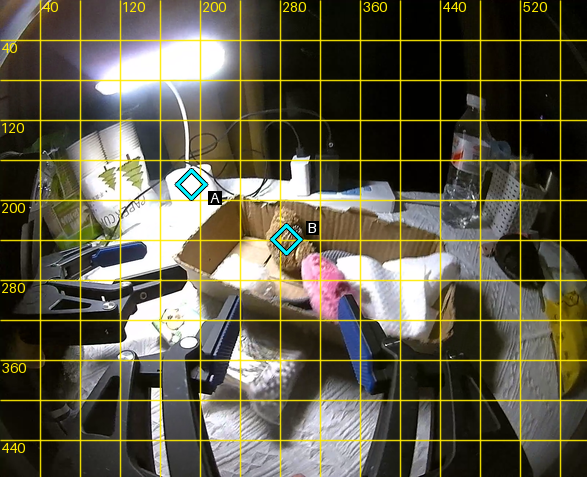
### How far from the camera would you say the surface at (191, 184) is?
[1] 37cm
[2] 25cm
[1]

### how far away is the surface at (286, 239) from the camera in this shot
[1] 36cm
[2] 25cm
[2]

